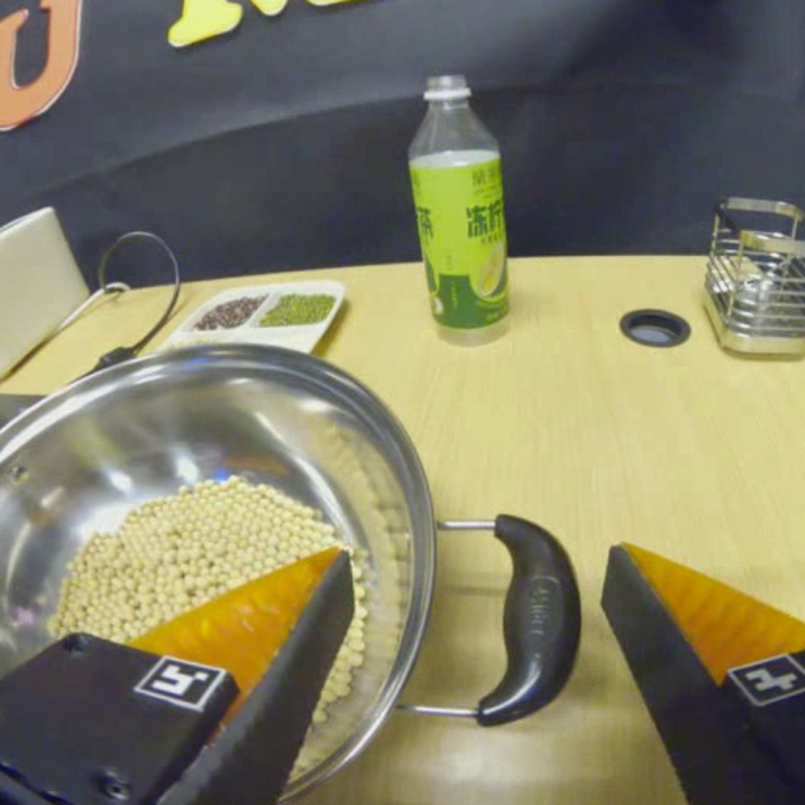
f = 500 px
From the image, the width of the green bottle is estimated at 2 in.
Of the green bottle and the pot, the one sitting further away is the green bottle.
